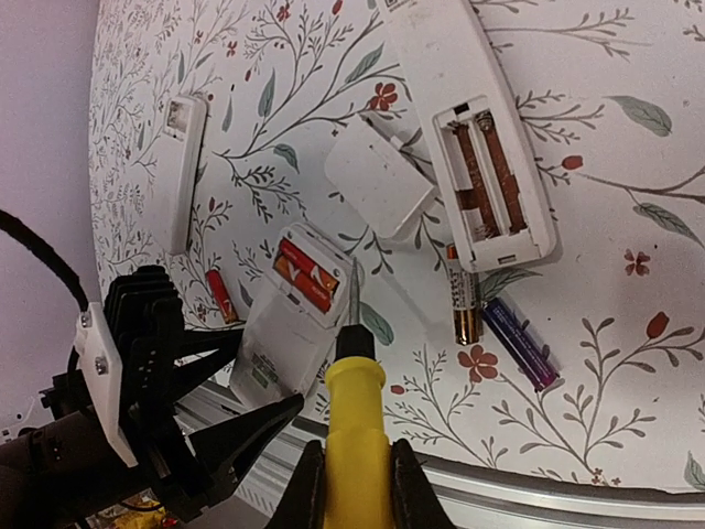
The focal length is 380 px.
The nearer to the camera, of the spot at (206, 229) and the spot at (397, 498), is the spot at (397, 498).
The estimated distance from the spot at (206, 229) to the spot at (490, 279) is 8.6 inches.
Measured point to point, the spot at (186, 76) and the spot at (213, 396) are 11.5 inches apart.
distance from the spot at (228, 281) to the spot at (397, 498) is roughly 9.1 inches
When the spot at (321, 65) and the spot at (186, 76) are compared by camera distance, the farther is the spot at (186, 76).
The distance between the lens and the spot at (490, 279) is 5.9 inches.
